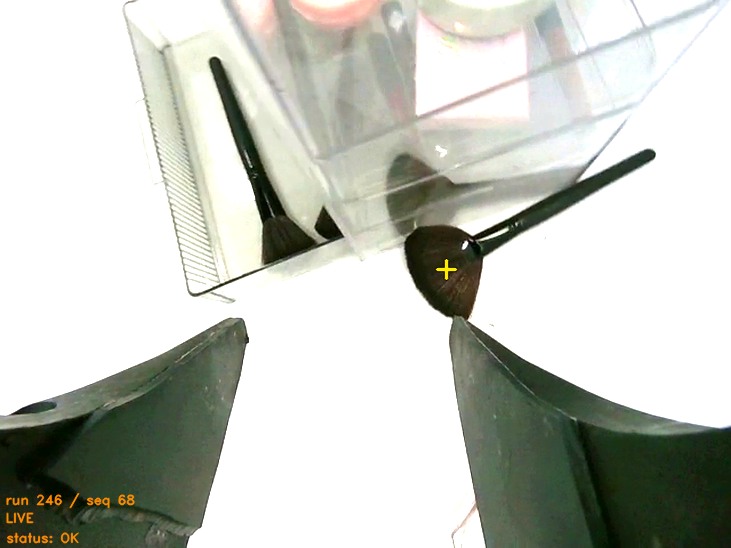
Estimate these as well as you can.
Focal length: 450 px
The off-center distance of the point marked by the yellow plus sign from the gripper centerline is 6cm to the right.
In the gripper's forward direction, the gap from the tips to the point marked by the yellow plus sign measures 12cm.
